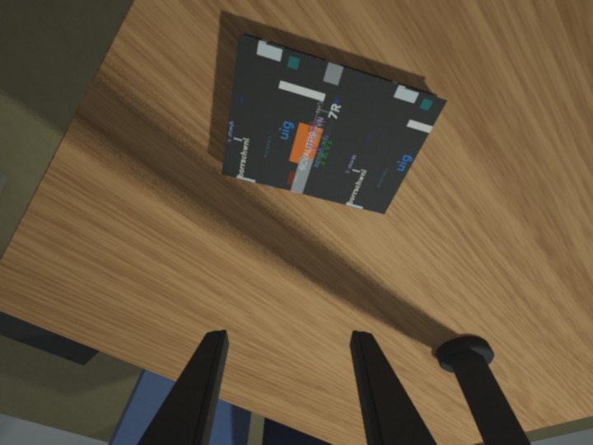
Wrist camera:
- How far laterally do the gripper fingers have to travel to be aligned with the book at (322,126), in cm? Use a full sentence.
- The off-center distance of the book at (322,126) from the gripper centerline is 2.7 centimetres to the right.
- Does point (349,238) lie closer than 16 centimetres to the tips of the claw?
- no
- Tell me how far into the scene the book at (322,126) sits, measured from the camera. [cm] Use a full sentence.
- The book at (322,126) lies at roughly 25.1 centimetres from the camera.
